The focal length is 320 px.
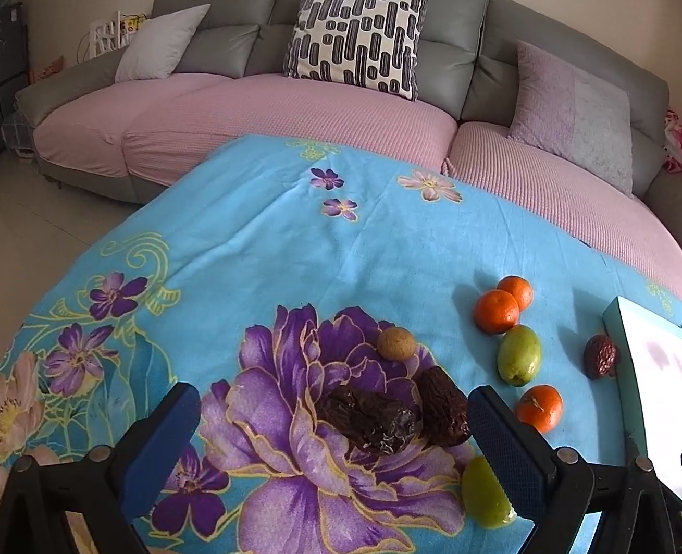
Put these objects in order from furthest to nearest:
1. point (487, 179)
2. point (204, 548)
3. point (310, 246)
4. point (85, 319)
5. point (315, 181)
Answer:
1. point (487, 179)
2. point (315, 181)
3. point (310, 246)
4. point (85, 319)
5. point (204, 548)

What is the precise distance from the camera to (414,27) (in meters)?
0.696

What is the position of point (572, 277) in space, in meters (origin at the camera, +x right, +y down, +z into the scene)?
(0.283, -0.004, 0.315)

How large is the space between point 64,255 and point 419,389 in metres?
1.226

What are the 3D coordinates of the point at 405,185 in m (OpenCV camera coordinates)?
(0.081, -0.114, 0.384)

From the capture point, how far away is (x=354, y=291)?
0.847 ft

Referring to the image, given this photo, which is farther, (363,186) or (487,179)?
(487,179)

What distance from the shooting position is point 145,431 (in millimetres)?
69

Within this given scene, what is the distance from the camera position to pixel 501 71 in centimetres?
74.3

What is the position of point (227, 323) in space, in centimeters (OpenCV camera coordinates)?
(-8.1, 3.3, 21.6)

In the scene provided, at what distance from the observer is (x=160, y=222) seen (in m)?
0.278

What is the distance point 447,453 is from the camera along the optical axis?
173 millimetres

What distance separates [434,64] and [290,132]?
59.6 cm

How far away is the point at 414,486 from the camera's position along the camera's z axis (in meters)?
0.157

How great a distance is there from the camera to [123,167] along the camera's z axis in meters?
0.682

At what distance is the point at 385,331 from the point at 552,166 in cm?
63.1

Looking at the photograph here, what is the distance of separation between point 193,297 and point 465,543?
0.831 feet

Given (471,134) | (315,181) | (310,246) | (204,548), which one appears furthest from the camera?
(471,134)

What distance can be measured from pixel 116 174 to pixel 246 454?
892 millimetres

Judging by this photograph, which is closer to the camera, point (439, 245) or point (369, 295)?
point (369, 295)

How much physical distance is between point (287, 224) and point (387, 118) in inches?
16.64

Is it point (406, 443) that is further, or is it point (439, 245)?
point (439, 245)

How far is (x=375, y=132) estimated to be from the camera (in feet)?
1.745
